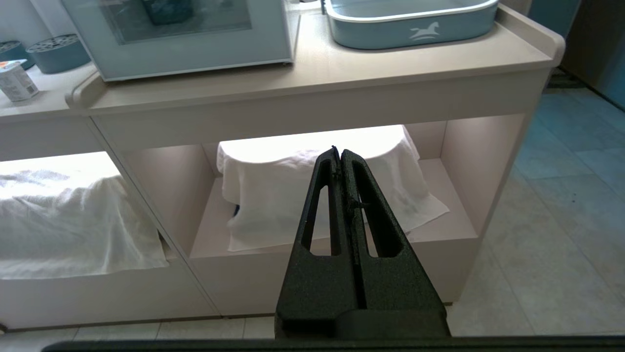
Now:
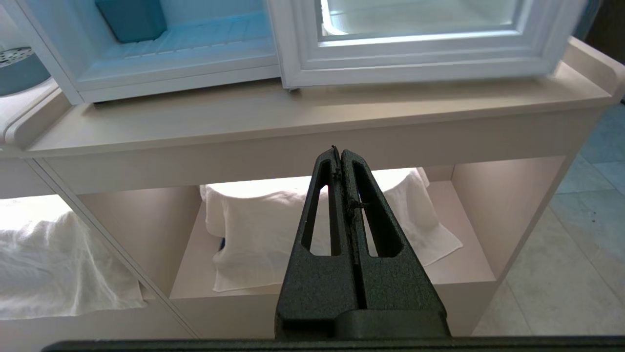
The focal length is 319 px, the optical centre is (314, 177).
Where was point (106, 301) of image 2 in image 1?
[133, 261]
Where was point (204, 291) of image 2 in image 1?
[220, 251]
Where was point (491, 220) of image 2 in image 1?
[473, 184]
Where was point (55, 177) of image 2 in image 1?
[106, 134]
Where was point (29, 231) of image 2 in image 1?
[67, 198]
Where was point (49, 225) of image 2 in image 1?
[84, 191]
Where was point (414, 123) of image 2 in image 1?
[400, 83]
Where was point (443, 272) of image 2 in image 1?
[431, 232]
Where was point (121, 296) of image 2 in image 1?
[147, 256]
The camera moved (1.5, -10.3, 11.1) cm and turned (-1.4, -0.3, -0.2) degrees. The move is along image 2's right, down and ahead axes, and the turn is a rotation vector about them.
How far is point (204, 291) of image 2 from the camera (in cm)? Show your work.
Same point in image 1: (220, 251)
Lens distortion: small
Without the rotation = (220, 251) rotated by (1.4, 0.3, 0.2) degrees = (222, 242)
Disparity in y = 242 - 291 = -49 px
Pixels from centre = 242 - 177 = 65 px
Depth = (focal length * move down - pixels from centre * move ahead) / disparity = (319 * (-10.3) - 65 * 11.1) / (-49) = (-3285.7 - 721.5) / (-49) = -4007.2 / (-49) = 81.8 cm
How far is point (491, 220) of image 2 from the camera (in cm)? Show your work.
Same point in image 1: (473, 184)
Lens distortion: small
Without the rotation = (473, 184) rotated by (1.4, 0.3, 0.2) degrees = (475, 177)
Disparity in y = 177 - 220 = -43 px
Pixels from centre = 177 - 177 = 0 px
Depth = (focal length * move down - pixels from centre * move ahead) / disparity = (319 * (-10.3) - 0 * 11.1) / (-43) = (-3285.7 - 0) / (-43) = -3285.7 / (-43) = 76.4 cm
